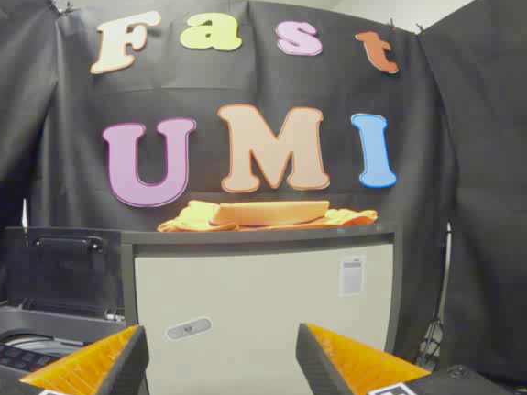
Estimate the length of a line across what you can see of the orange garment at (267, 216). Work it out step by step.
Real size ≈ 28.6 cm
Edges: (178, 216), (377, 216)
Size in the image = 377 - 178 = 199 px
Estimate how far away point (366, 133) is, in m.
0.878
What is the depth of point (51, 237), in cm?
59.9
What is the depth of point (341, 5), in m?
1.603
